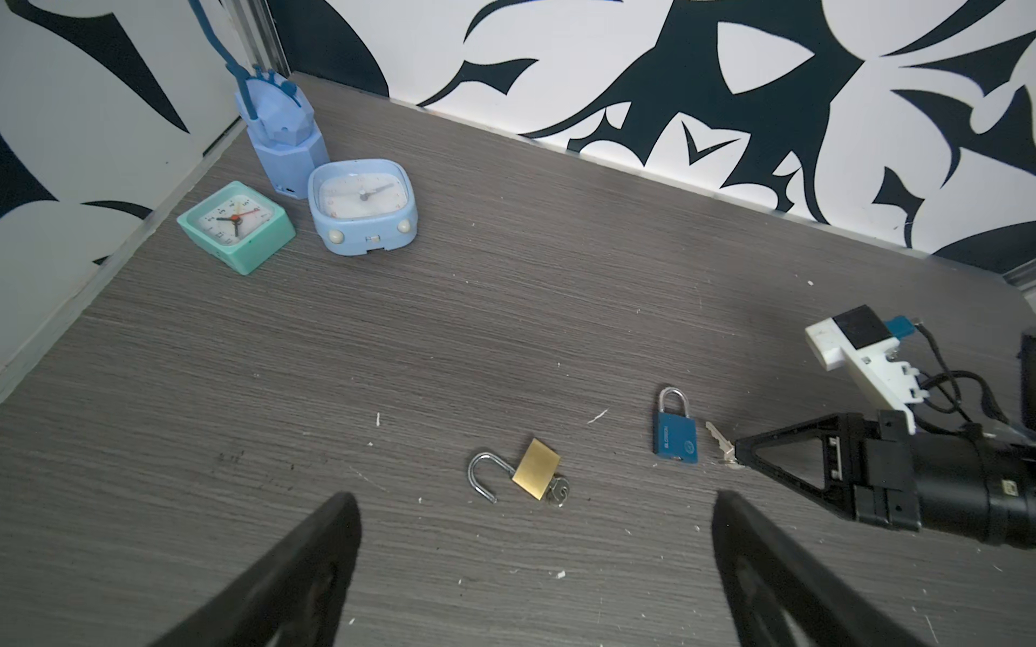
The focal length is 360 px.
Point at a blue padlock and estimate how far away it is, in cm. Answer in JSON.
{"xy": [675, 432], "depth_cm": 32.2}
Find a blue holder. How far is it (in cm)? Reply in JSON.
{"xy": [281, 128], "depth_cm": 31.7}
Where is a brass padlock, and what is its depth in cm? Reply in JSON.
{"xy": [536, 468], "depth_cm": 28.8}
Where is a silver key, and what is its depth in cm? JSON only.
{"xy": [722, 441], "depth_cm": 33.9}
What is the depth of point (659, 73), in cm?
45.0
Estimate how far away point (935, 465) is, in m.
0.225
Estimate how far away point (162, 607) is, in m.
0.219
